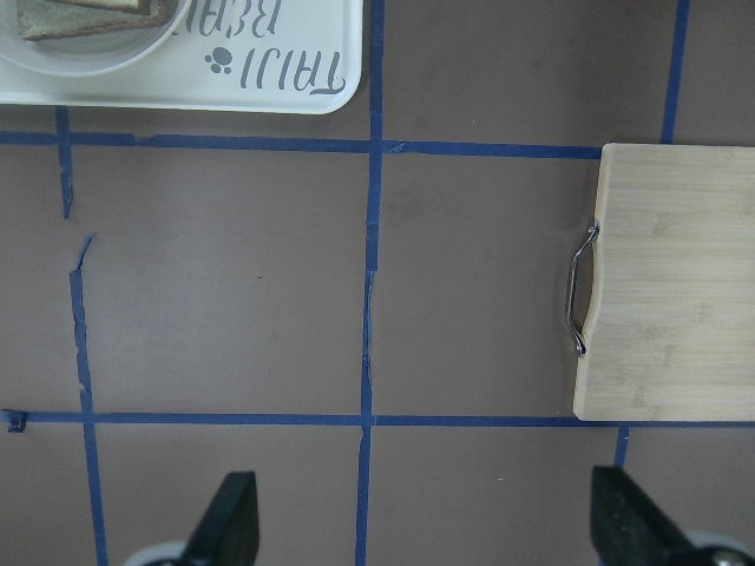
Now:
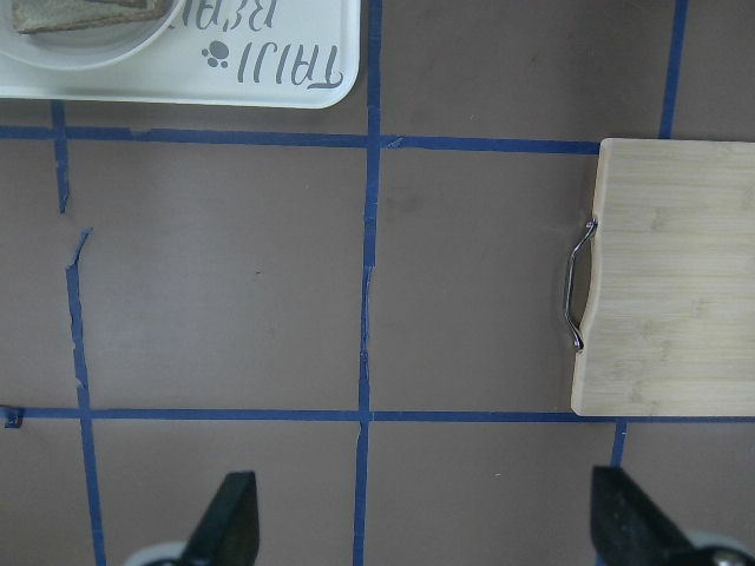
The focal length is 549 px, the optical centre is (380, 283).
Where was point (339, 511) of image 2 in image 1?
[341, 515]
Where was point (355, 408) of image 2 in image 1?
[358, 413]
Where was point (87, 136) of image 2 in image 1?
[91, 141]
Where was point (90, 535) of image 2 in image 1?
[92, 539]
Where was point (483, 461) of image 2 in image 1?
[485, 466]
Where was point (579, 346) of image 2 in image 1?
[582, 350]
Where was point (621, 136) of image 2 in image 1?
[622, 141]
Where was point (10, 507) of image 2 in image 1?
[13, 511]
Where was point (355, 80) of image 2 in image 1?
[358, 86]
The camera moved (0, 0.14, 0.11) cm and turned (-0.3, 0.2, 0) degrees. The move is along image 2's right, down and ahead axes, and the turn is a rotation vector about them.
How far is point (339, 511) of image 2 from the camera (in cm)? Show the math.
Match in image 1: (341, 515)
Lens distortion: small
With the camera's turn undone = (341, 515) rotated by (0.3, -0.2, 0) degrees = (339, 512)
Disparity in y = 512 − 511 = 1 px, too small to triangulate
Depth ≈ 51.2 cm
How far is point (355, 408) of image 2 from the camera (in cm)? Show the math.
Match in image 1: (358, 413)
Lens distortion: small
With the camera's turn undone = (358, 413) rotated by (0.3, -0.2, 0) degrees = (356, 410)
Disparity in y = 410 − 408 = 2 px, too small to triangulate
Depth ≈ 48.8 cm
